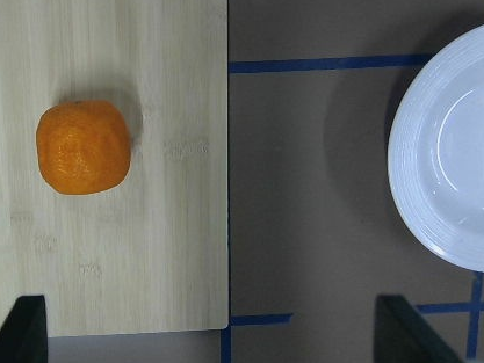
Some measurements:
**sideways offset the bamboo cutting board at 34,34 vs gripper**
Left by 4.7 in.

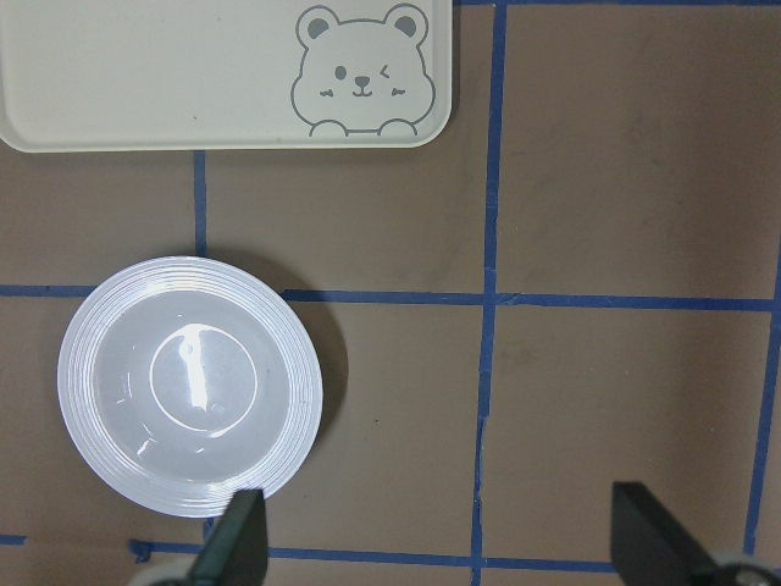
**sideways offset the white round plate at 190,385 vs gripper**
Left by 7.5 in.

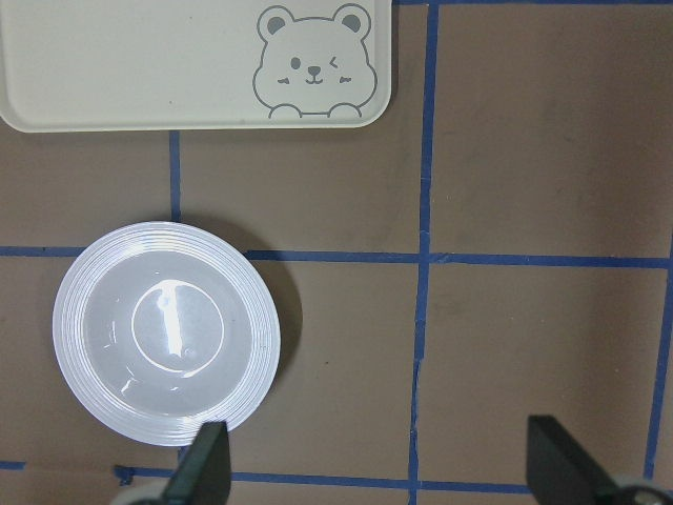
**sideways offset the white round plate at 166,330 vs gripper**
Left by 7.4 in.

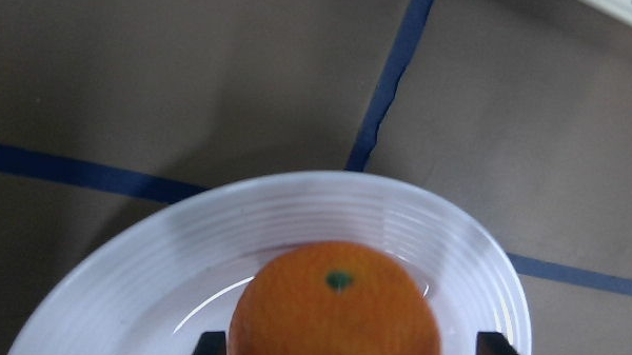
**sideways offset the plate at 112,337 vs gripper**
Left by 3.2 in.

